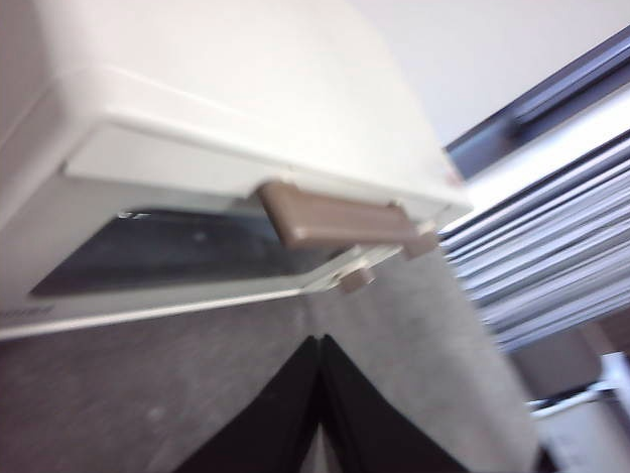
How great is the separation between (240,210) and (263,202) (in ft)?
0.079

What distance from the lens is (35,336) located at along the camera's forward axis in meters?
0.273

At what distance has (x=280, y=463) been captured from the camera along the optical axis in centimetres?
7.4

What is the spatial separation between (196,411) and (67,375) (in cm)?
9.3

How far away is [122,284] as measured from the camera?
0.796 feet

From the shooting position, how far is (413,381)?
0.601m

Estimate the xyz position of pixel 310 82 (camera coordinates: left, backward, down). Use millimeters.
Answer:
(2, -233, -78)

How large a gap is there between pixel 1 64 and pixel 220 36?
0.253ft

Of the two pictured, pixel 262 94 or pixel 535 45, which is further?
pixel 535 45

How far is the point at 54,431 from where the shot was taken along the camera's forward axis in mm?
257

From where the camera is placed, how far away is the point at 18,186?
0.130 m

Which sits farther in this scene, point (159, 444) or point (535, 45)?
point (535, 45)

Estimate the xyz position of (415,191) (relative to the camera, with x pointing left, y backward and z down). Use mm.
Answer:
(-63, -283, -28)

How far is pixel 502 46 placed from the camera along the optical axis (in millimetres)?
787

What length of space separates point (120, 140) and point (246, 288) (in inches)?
9.65

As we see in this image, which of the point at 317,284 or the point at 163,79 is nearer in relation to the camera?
the point at 163,79

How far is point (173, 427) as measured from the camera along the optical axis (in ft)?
1.026

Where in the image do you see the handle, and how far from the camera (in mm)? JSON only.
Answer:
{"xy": [333, 220], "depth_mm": 204}
